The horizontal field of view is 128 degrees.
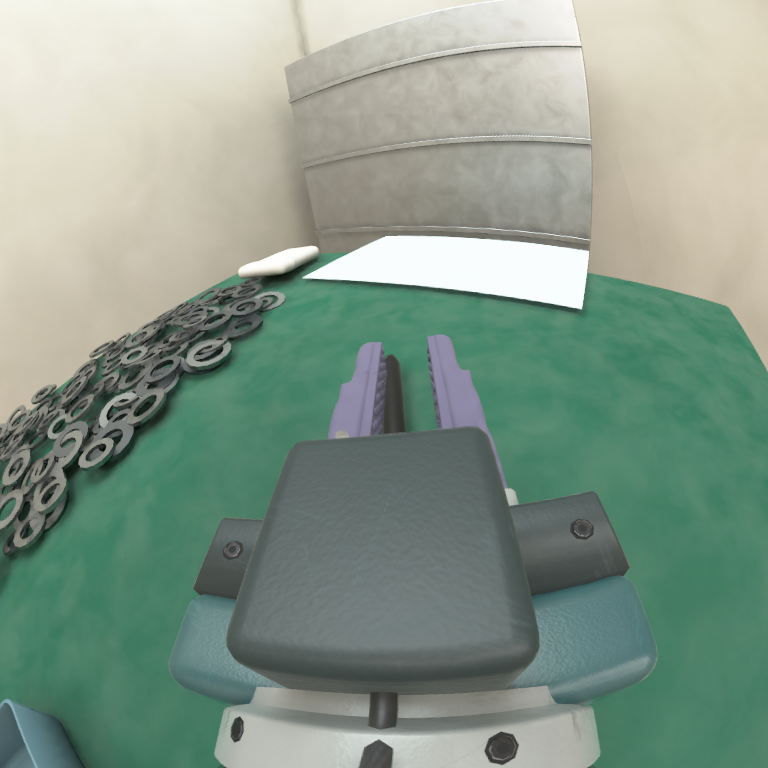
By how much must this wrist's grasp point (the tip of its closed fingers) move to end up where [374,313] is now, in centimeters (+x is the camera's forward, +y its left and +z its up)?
(23.5, 2.2, 6.9)

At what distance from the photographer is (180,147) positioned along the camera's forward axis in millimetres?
780

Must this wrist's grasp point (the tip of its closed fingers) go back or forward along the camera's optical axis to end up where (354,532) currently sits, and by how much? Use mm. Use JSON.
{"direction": "back", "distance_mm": 131}

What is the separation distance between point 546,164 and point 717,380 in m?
0.675

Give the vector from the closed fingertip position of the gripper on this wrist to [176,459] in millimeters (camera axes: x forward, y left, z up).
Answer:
(76, 182, -77)

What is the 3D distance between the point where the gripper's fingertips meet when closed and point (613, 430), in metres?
0.161

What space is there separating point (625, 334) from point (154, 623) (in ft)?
1.498

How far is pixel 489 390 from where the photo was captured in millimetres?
259

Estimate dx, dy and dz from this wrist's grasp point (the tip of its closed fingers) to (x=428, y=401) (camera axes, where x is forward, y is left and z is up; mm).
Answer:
(92, -23, -28)

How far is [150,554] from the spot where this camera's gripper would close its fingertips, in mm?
208

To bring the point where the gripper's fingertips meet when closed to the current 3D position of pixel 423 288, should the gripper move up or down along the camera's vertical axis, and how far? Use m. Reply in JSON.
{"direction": "up", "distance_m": 0.113}

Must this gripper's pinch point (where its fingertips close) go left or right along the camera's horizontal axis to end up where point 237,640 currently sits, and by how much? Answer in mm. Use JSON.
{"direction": "left", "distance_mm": 25}

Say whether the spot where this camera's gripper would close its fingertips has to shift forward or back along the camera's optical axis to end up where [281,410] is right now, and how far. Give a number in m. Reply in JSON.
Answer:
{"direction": "forward", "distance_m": 0.109}

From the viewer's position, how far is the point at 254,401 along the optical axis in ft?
0.962

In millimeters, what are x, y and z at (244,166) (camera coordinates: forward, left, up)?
(1004, 505, 788)

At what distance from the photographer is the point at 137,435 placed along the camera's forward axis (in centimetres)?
27.7

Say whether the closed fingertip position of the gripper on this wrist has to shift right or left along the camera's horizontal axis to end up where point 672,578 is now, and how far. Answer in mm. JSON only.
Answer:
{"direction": "right", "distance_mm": 138}

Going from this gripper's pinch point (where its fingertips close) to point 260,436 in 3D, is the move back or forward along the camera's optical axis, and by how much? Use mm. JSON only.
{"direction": "forward", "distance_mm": 87}

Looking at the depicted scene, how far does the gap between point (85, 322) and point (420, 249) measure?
92.4 cm

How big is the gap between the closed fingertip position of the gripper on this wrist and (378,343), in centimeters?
1.5
